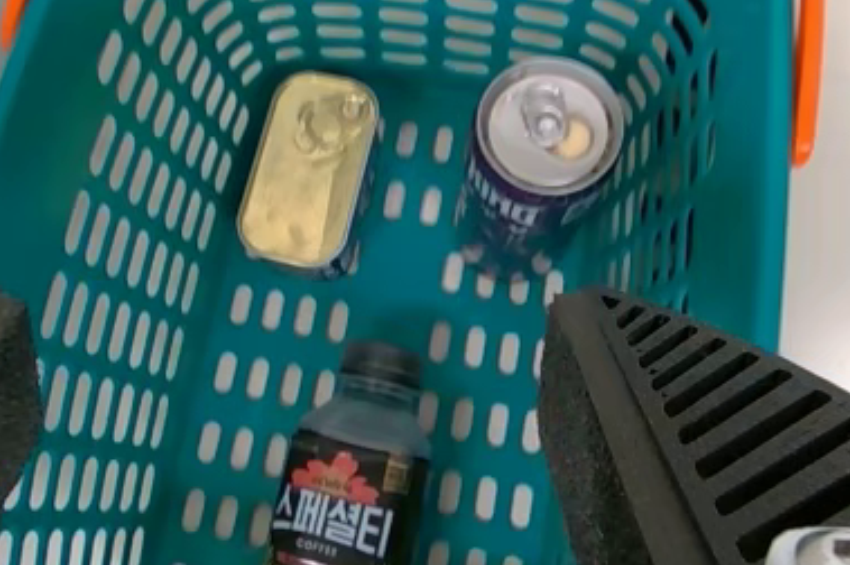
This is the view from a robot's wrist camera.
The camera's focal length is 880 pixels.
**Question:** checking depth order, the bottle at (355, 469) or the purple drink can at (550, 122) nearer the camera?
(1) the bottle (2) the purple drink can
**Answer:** 2

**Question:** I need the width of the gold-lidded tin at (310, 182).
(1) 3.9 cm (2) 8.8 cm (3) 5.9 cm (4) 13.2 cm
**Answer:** 3

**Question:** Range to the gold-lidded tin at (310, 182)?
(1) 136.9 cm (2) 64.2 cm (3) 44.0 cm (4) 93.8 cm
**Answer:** 3

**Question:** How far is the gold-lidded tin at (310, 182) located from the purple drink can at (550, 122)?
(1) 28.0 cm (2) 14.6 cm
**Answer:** 2

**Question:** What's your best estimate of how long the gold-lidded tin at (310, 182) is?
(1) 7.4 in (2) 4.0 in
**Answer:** 2

